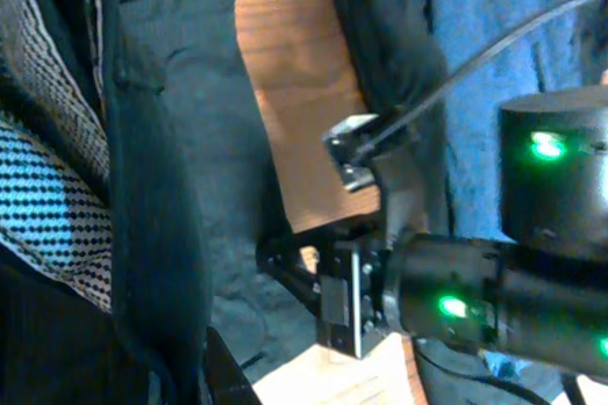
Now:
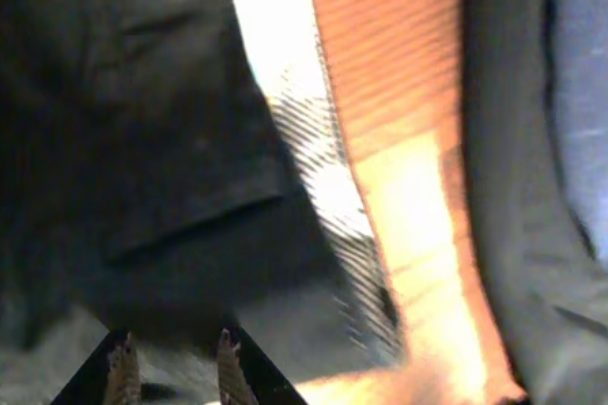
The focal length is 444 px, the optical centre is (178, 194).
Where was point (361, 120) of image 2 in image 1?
hidden
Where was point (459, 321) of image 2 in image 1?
[403, 396]
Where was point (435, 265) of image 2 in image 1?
[389, 356]
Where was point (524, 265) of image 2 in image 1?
[441, 364]
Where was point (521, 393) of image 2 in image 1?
out of view
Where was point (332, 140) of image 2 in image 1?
hidden
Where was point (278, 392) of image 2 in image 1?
on the gripper
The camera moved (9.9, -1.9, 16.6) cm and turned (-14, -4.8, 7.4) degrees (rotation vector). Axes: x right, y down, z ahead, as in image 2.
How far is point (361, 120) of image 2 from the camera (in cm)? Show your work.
Same point in image 1: hidden, so can't triangulate
Depth ≈ 20.7 cm
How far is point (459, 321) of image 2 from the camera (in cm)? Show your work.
Same point in image 1: (403, 396)
Lens distortion: small
Without the rotation = (403, 396) rotated by (14, 4.8, -7.4) degrees = (451, 251)
Parallax in y = 251 - 321 = -70 px
Pixels from centre = 251 - 194 = 57 px
Depth = (focal length · move down - pixels from centre · move ahead) / parallax = (444 · (-1.9) - 57 · 16.6) / (-70) = (-843.6 - 946.2) / (-70) = -1789.8 / (-70) = 25.6 cm
